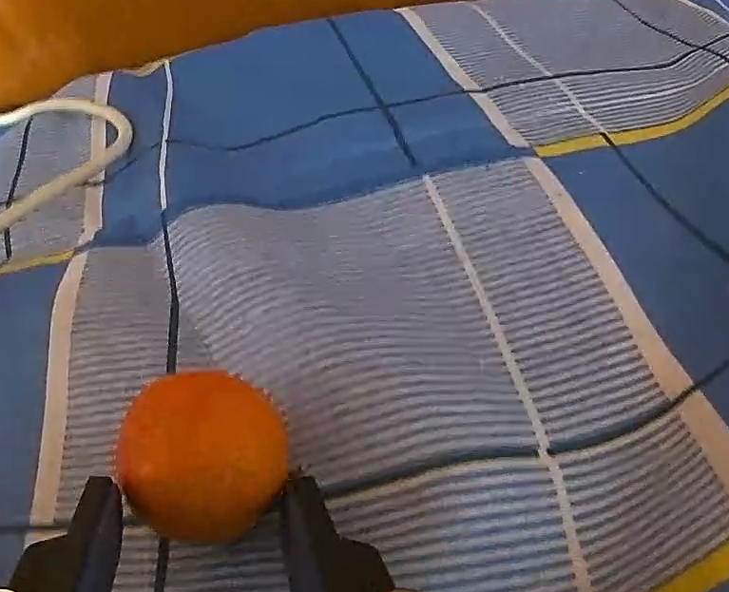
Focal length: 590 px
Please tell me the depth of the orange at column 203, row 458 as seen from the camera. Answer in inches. Looks like 4.1 inches.
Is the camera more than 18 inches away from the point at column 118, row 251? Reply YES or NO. NO
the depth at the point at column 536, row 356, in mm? Estimated at 149 millimeters.
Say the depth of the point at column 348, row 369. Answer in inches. Somewhere near 6.0 inches.
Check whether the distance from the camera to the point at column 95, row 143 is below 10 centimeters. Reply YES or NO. NO
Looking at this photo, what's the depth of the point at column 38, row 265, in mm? Depth: 194 millimeters.
